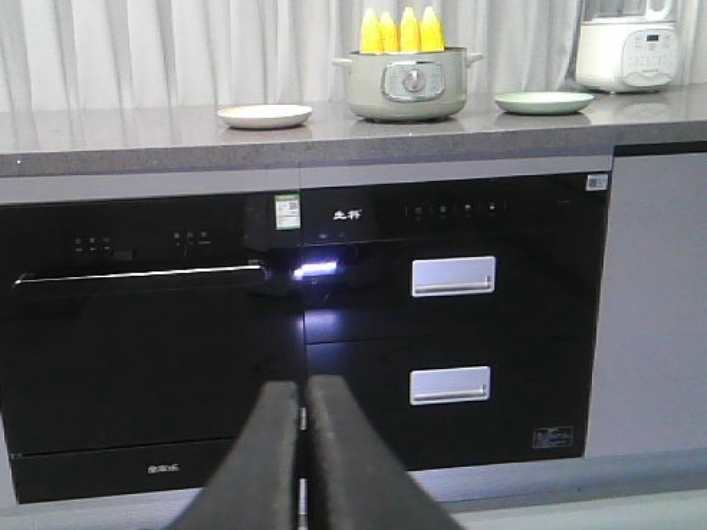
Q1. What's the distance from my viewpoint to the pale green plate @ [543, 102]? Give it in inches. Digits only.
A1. 57

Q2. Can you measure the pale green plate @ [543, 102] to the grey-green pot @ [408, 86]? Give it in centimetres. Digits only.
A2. 29

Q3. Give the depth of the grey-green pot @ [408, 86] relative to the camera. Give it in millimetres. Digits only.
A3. 1359

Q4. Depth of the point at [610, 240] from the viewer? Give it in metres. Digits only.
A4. 1.42

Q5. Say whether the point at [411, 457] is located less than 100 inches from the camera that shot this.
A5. yes

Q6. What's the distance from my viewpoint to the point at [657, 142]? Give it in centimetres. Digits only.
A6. 136

